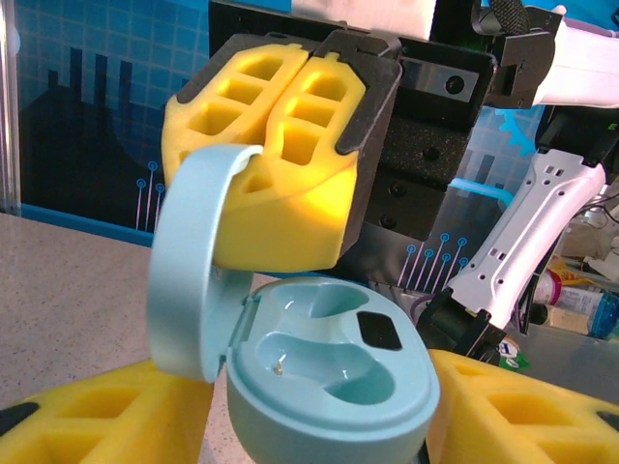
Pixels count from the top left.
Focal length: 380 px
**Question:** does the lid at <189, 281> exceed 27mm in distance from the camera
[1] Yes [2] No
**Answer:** 1

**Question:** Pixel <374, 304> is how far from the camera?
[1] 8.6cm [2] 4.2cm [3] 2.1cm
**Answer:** 1

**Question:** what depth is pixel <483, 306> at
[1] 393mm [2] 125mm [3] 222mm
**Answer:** 1

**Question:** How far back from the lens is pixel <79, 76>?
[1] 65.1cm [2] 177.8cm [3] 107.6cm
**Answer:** 1

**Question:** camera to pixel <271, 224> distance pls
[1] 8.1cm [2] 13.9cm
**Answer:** 1

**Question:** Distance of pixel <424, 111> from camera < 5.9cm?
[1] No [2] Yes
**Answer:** 1

